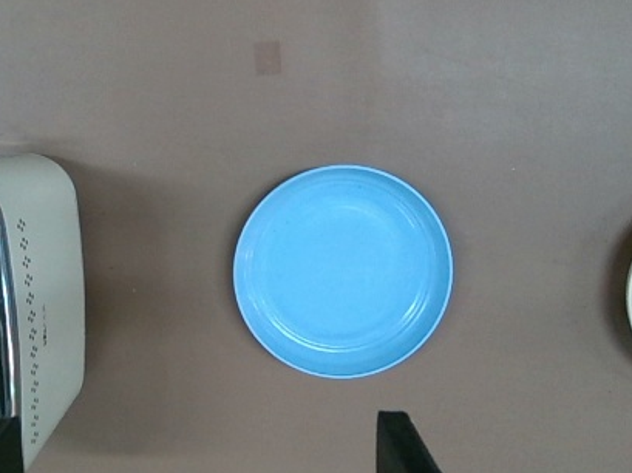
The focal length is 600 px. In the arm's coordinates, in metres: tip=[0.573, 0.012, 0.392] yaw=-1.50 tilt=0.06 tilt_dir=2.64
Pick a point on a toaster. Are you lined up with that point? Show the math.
Toaster: at (22, 272)
Spot straight below the gripper: (243, 210)
Error right in the picture ≈ -0.148 m
Error up in the picture ≈ -0.017 m
Picture right, in the arm's axes = (cos(yaw), sin(yaw)) = (cos(-1.50), sin(-1.50)) = (0.071, -0.997)
Picture up, in the arm's axes = (-sin(yaw), cos(yaw)) = (0.997, 0.071)
Move = error right × picture right + error up × picture up = -0.148 × (0.071, -0.997) + (-0.017) × (0.997, 0.071) = (-0.027, 0.146) m
Target = tip + move = (0.573, 0.012) + (-0.027, 0.146) = (0.546, 0.158) m
Distance to move = √((-0.027)² + 0.146²) = 0.148 m
Lined up (within 0.02 m)? 0.148 ≥ 0.02, so no
